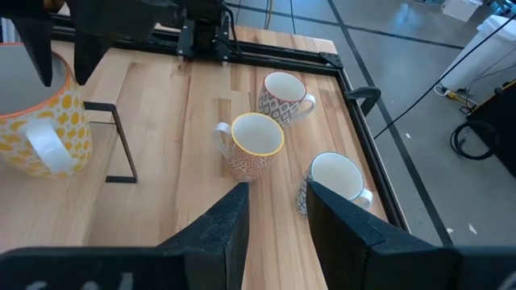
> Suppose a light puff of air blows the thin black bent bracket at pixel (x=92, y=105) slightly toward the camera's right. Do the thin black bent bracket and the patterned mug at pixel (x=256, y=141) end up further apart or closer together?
Closer together.
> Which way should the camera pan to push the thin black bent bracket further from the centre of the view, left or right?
Right.
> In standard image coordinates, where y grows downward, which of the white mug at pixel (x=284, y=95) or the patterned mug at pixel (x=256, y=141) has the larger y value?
The patterned mug.
